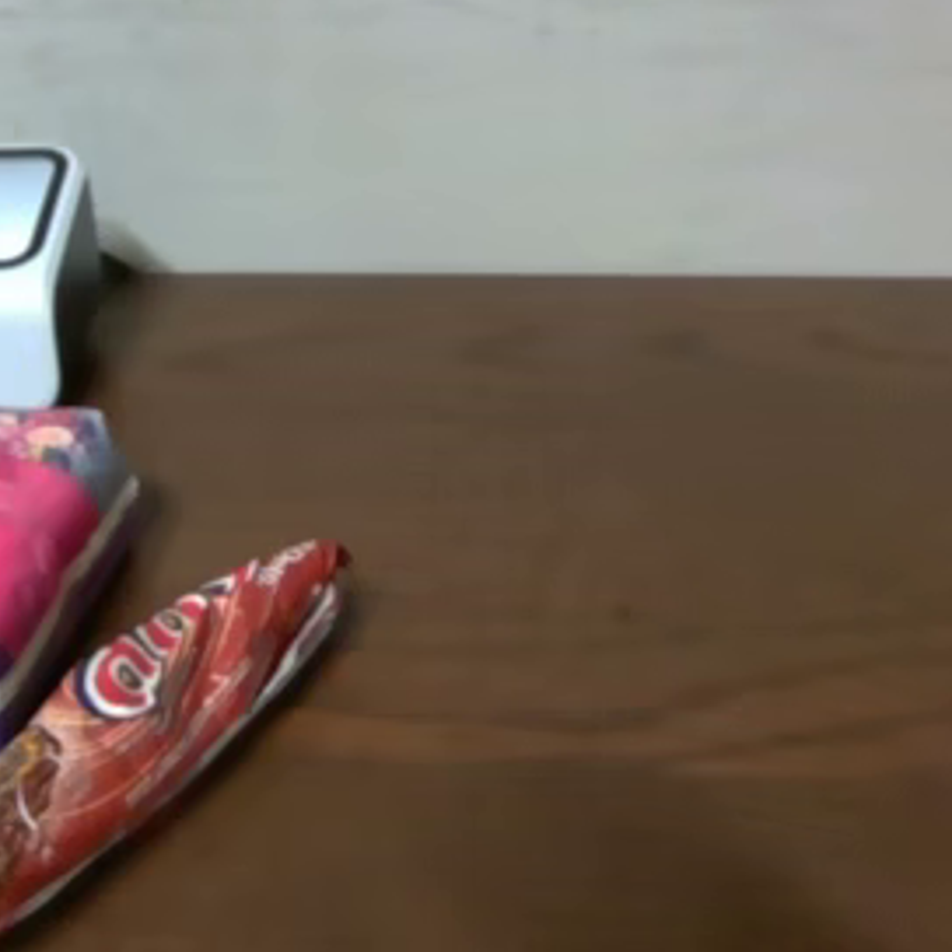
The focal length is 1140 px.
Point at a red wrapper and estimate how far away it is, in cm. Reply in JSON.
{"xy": [162, 698], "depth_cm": 30.0}
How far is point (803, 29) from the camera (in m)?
0.534
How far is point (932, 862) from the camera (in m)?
0.285
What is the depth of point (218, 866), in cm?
29.0
